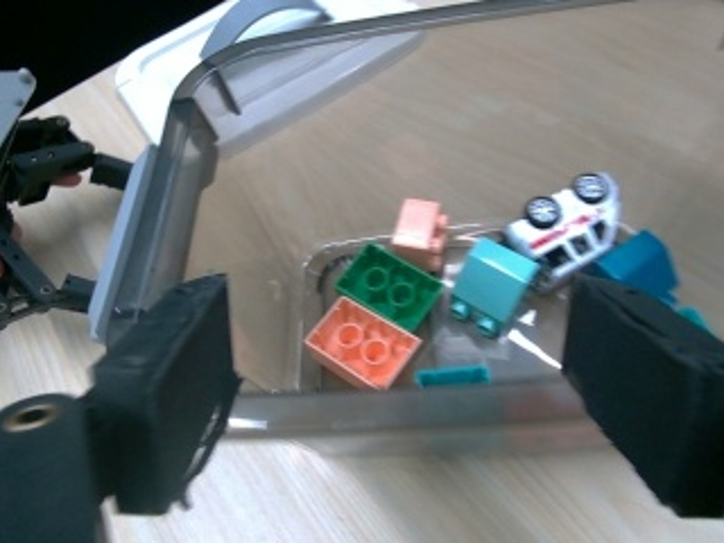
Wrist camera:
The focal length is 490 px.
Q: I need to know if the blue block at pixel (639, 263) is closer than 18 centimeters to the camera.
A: No
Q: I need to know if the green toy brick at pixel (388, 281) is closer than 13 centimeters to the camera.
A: No
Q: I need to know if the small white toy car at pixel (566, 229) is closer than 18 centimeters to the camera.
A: No
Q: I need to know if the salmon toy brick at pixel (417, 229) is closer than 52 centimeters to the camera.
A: Yes
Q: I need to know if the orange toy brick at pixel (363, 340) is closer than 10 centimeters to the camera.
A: No
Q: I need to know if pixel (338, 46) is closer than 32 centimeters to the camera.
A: Yes
